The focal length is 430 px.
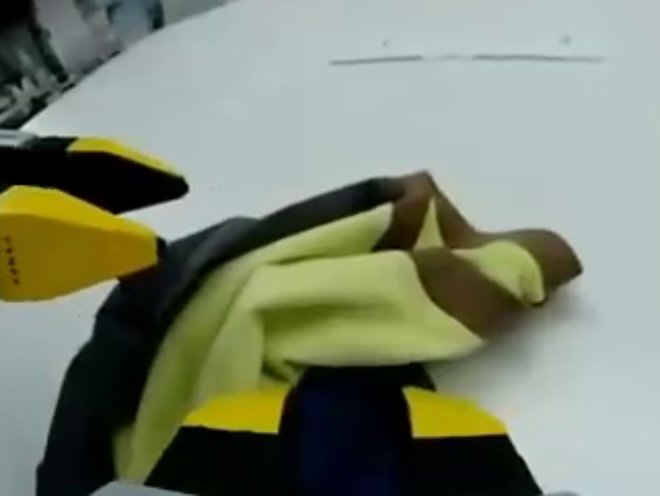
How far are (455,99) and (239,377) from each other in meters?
0.262

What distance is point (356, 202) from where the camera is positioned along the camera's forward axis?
0.183 meters

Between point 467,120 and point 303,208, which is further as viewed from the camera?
point 467,120

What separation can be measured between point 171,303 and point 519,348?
0.130 m

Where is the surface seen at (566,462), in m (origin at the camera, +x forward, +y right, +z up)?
(0.120, 0.079, -0.076)

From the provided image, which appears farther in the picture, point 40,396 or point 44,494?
point 40,396

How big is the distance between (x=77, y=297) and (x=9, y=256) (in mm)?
260

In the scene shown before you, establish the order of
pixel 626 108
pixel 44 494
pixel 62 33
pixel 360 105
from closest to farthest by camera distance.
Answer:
1. pixel 44 494
2. pixel 626 108
3. pixel 360 105
4. pixel 62 33

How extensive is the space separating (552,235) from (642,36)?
27.1cm

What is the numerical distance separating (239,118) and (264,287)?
0.344 metres

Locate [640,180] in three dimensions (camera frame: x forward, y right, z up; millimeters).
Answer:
(183, 161, 29)

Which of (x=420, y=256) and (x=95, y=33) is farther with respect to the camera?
(x=95, y=33)

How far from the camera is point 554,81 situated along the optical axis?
27.2cm

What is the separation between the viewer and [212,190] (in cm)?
34.2

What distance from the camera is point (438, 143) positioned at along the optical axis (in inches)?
10.71

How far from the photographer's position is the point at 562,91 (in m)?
0.260

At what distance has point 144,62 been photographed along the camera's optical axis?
1.027m

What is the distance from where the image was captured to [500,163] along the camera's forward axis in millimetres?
236

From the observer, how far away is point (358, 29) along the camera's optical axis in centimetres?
50.6

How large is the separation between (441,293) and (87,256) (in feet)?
0.355

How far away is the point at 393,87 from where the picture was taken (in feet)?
1.160

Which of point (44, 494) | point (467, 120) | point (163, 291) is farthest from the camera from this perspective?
point (467, 120)

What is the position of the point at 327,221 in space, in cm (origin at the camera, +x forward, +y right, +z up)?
(16.7, -0.1, 1.0)
